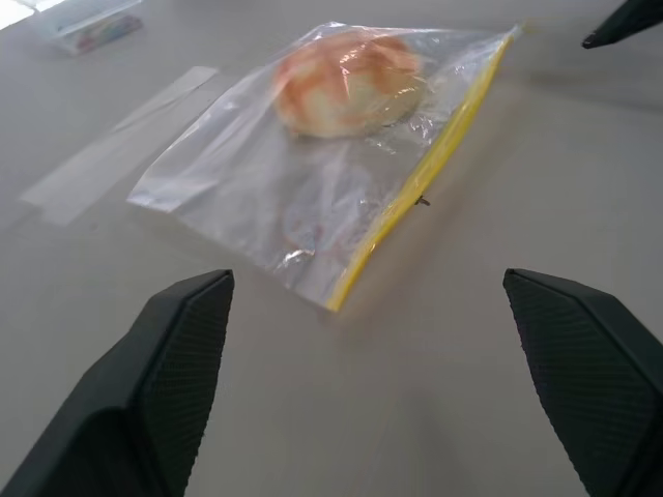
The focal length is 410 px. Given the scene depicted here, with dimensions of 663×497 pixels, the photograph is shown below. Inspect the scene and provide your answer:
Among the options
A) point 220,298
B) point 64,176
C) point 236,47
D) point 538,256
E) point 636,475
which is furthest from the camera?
point 236,47

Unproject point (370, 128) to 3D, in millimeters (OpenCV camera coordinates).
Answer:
(22, -72, 236)

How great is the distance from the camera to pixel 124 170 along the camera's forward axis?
0.256m

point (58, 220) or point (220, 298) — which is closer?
point (220, 298)

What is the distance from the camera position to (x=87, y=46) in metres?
0.424

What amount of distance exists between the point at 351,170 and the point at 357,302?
84 mm

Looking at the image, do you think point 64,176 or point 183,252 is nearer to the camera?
point 183,252

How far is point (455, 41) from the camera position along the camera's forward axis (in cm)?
28.2

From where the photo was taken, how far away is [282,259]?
0.183m

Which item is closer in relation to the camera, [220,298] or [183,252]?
[220,298]

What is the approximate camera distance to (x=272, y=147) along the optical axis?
9.54 inches

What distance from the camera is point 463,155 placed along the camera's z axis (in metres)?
0.210

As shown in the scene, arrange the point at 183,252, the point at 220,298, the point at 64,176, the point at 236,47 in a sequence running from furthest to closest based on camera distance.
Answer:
the point at 236,47
the point at 64,176
the point at 183,252
the point at 220,298

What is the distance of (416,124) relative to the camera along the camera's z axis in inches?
9.09

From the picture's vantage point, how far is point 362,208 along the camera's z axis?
0.643 feet

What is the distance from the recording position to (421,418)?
5.05 inches

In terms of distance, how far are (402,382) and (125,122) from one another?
0.907ft

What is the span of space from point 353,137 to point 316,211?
62 mm

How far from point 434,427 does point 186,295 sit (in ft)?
0.289

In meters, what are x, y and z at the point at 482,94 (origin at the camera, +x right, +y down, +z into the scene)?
(0.084, -0.089, 0.228)

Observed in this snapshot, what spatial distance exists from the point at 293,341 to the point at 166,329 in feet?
0.302

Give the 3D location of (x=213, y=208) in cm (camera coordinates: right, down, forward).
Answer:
(-6.2, -2.4, 21.5)

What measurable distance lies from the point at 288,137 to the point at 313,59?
0.049 m
